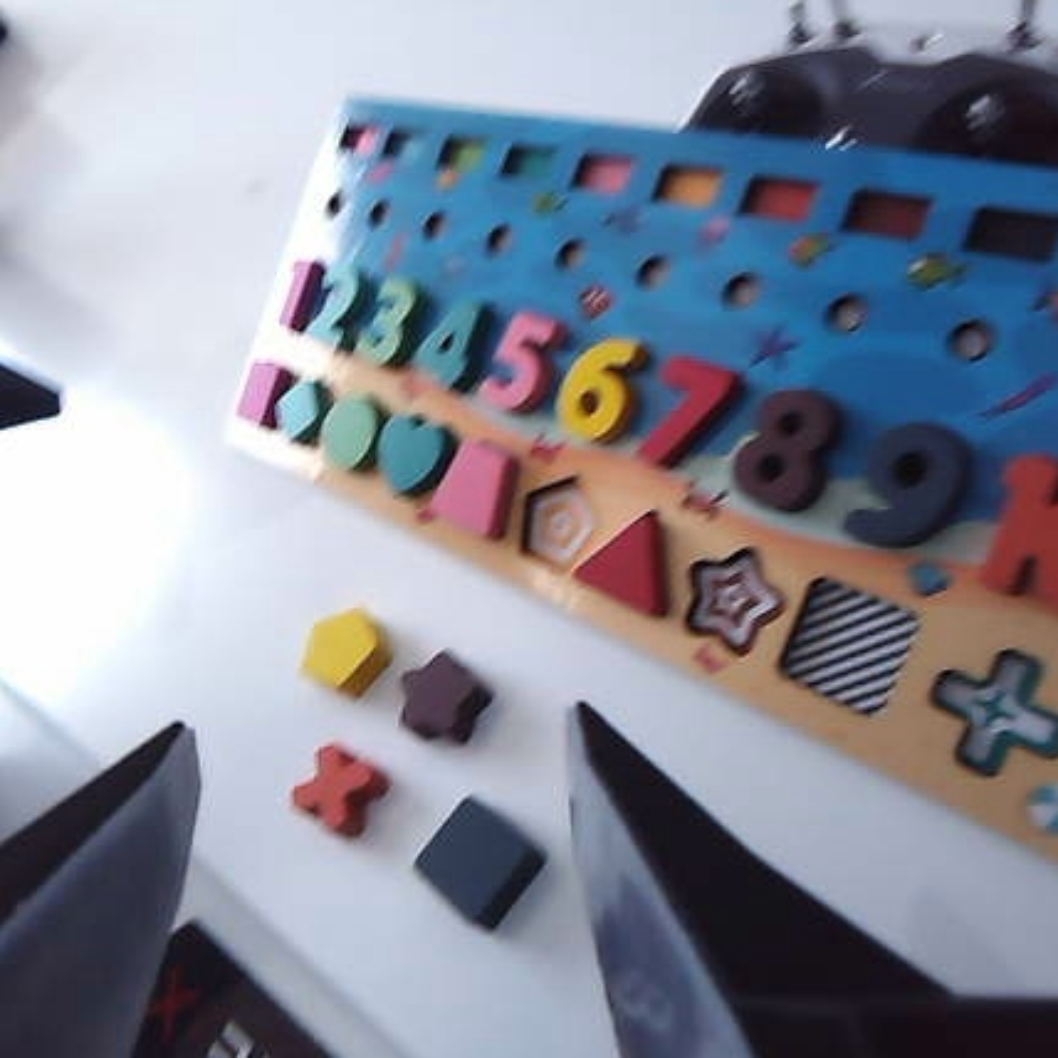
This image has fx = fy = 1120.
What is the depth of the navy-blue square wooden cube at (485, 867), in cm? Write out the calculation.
Actual size: about 3.2 cm
Opposite edges: (439, 832), (519, 894)
Size in the image = sqrt((519 - 439)^2 + (894 - 832)^2) = 101 px
Distance = focal length * actual size / size in the image = 1120 * 3.2 / 101 = 35.5 cm
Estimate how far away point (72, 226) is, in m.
0.640
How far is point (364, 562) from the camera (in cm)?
42.5
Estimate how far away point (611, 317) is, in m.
0.379
